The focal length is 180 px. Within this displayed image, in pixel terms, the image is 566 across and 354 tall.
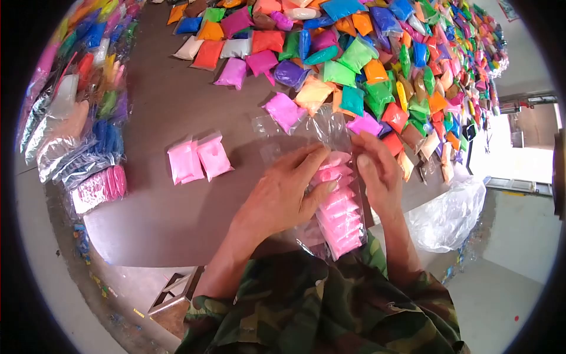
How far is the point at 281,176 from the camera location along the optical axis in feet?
0.77

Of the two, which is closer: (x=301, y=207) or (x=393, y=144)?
(x=301, y=207)

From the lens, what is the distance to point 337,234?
0.31 meters

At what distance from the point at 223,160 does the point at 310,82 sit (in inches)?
8.07

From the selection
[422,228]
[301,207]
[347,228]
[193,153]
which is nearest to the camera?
[301,207]

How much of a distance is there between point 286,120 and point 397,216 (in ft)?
0.82

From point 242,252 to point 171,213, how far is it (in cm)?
17.5

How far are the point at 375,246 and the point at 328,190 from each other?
289mm

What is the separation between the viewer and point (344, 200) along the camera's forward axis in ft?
0.99

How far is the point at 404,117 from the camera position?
0.31 meters

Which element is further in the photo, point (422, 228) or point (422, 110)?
point (422, 228)

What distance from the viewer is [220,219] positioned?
302 mm

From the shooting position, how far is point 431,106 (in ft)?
1.03

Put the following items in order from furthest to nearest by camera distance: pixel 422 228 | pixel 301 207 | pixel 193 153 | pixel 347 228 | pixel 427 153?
pixel 422 228 > pixel 427 153 > pixel 347 228 > pixel 193 153 > pixel 301 207

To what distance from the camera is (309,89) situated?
0.969 ft

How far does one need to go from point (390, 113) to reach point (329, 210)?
230mm

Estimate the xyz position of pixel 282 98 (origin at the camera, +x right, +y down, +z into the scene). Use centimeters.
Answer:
(-1.7, -12.8, 29.0)

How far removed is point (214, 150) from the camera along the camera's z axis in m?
0.28

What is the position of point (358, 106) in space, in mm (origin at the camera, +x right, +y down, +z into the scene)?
(119, -120, 290)

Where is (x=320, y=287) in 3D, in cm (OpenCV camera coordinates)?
(4.6, 18.3, 25.0)

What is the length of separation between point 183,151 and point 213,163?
5.7 cm

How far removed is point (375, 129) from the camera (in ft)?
1.06

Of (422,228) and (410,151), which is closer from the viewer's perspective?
(410,151)
